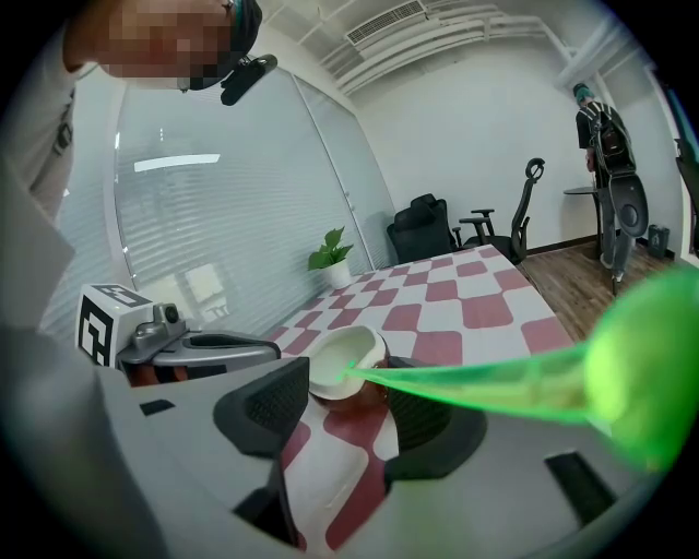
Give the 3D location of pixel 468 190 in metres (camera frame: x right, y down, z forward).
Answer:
(1.384, -0.983, 1.550)

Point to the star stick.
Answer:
(492, 385)

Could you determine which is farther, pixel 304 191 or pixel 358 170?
pixel 358 170

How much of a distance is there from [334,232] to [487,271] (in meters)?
0.52

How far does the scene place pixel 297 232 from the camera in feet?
2.21

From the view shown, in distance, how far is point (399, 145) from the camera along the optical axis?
171.5 cm

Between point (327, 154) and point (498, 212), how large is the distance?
1.94m

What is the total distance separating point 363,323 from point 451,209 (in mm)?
2046

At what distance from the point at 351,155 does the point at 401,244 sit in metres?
0.86

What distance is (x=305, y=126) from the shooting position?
2.685 feet

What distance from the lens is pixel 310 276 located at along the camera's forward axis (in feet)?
2.26

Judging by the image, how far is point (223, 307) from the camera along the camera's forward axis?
0.40m

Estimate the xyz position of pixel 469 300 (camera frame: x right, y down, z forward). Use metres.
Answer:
(0.211, 0.045, 0.251)

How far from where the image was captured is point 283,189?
25.26 inches

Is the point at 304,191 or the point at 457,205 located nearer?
the point at 304,191

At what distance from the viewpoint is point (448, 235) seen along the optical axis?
1163 mm

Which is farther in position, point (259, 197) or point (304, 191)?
point (304, 191)

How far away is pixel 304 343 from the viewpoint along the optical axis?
0.34m
